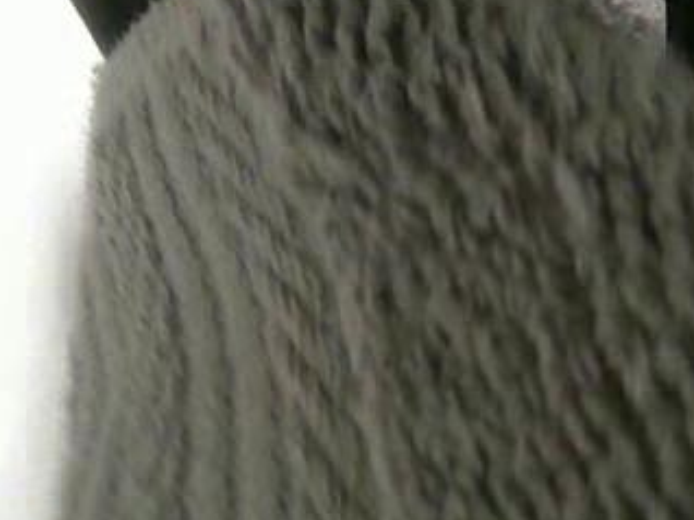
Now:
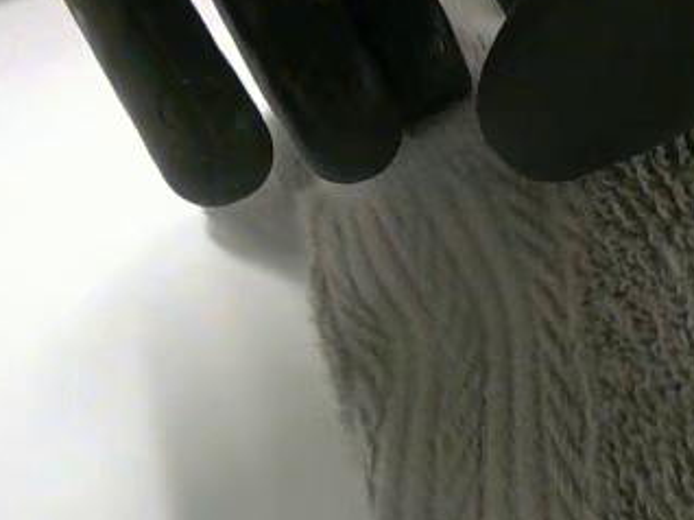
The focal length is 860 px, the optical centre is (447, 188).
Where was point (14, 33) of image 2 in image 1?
out of view
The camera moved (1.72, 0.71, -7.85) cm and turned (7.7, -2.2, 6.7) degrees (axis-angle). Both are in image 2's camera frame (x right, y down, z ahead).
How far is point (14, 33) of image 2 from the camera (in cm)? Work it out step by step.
In image 1: out of view, so can't triangulate
Depth ≈ 55.2 cm
